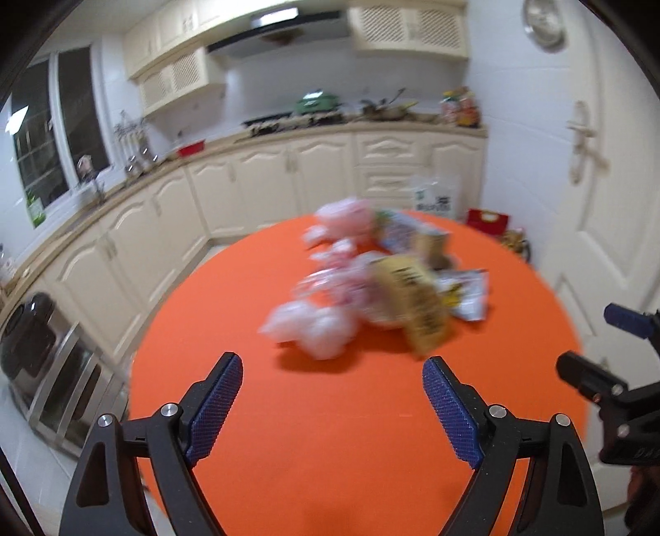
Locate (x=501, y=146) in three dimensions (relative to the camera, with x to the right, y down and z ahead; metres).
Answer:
(0.948, -0.726, 1.072)

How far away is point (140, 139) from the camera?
1.49m

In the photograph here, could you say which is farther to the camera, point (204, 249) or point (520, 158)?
point (204, 249)

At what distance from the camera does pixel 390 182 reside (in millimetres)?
1575

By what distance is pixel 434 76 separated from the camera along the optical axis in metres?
1.44

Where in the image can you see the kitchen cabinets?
[264, 185]

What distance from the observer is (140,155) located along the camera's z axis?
1539 millimetres

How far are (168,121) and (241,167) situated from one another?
1.03 meters

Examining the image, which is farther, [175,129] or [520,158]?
[175,129]

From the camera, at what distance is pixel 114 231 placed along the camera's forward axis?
0.98 metres

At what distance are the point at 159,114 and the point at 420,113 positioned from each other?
2.24 meters

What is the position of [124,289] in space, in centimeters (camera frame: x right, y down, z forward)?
(-108.7, 6.2, 106.8)

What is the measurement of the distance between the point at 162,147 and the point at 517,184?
2608mm

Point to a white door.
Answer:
(597,205)

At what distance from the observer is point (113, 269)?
99.3cm

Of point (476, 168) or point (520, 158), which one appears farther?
point (476, 168)

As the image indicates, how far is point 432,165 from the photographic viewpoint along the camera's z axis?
1.43 m

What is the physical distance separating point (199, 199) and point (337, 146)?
40.42 inches

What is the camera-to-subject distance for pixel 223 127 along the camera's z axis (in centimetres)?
202.6

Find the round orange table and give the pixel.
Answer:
[330, 412]
